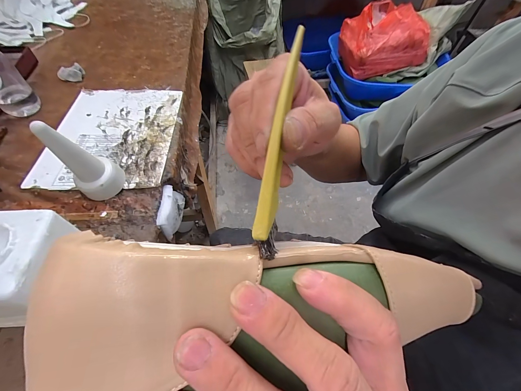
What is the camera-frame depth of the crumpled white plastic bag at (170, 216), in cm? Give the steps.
Opposite edges: (176, 191), (166, 239)
Real span parallel to the image plane ≈ 9.1 cm
Span in the image = √((176 - 166)² + (239 - 191)²) = 49 px
Focal length ≈ 250 px
Depth = focal length × real span / span in the image = 250 × 9.1 / 49 = 46.4 cm
